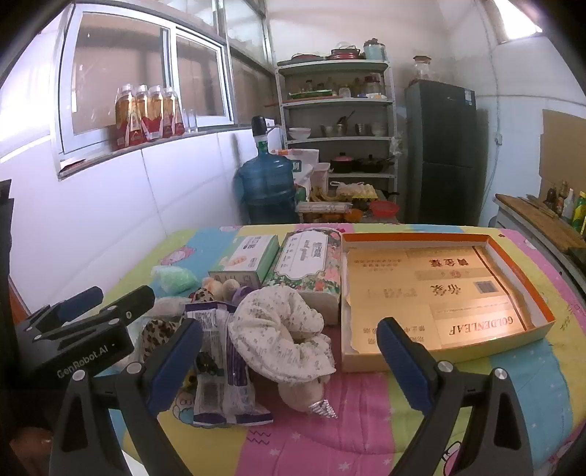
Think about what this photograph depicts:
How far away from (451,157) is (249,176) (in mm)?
1639

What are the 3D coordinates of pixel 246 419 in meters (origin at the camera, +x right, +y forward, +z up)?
(-0.039, 0.155, -0.143)

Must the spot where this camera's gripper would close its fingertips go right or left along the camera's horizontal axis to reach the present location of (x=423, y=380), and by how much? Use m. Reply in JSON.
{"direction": "right", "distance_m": 0.044}

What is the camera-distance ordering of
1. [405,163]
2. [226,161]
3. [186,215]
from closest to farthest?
[186,215] → [226,161] → [405,163]

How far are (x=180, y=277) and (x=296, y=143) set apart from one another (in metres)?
1.888

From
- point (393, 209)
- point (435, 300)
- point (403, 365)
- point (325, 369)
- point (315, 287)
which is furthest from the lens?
point (393, 209)

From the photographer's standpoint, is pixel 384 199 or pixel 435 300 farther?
pixel 384 199

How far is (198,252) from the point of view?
0.442m

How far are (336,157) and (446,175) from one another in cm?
104.7

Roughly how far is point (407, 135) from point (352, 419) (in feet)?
7.645

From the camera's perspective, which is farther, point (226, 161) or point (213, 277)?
point (226, 161)

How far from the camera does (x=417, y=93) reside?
123.3 cm

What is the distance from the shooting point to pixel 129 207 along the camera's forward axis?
439 millimetres

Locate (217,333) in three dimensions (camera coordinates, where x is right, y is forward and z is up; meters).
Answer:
(-0.066, 0.186, -0.069)

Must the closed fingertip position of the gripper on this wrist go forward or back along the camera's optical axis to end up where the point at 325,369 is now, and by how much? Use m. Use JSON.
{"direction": "forward", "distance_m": 0.021}

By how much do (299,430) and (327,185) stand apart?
150.9 centimetres

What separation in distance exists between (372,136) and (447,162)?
0.760 metres

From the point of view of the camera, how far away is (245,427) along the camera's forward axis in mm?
152

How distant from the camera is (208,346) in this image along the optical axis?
178mm

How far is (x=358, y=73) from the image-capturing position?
1.568m

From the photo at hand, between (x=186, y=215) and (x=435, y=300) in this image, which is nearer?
(x=435, y=300)

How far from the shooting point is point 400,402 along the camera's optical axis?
0.493 ft

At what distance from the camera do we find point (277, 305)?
0.585 feet

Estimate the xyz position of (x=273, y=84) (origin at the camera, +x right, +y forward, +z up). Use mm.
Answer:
(-174, 1782, 1740)

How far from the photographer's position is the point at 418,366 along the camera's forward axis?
0.064 metres

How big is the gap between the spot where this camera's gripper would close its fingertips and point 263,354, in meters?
0.034

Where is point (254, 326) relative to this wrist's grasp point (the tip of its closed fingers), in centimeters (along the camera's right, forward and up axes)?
(-2.7, 2.4, -1.4)
